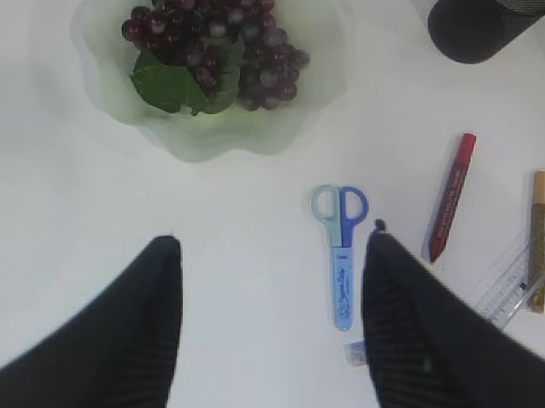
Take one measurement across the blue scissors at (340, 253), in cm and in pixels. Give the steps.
True size: about 12.0 cm
Edge pixels: (340, 188), (340, 329)
Apparent size = 329 - 188 = 141 px
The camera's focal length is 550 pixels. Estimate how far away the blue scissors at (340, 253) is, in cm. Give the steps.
Distance from the camera = focal length * true size / apparent size = 550 * 12.0 / 141 = 46.8 cm
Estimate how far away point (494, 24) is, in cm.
48.9
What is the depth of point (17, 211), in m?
0.466
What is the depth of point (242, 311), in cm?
46.6
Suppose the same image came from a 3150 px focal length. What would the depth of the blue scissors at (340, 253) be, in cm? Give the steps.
Distance from the camera = focal length * true size / apparent size = 3150 * 12.0 / 141 = 268.1 cm
